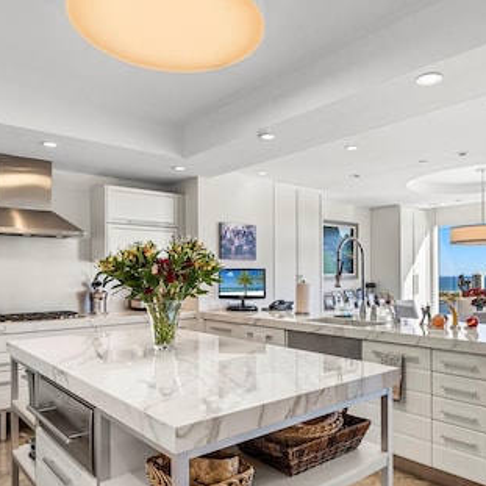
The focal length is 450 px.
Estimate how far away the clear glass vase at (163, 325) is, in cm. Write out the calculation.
Opposite edges: (163, 301), (163, 349)
True size ~ 23.4 cm
Apparent size = 349 - 301 = 48 px
Depth = focal length * true size / apparent size = 450 * 23.4 / 48 = 219.4 cm
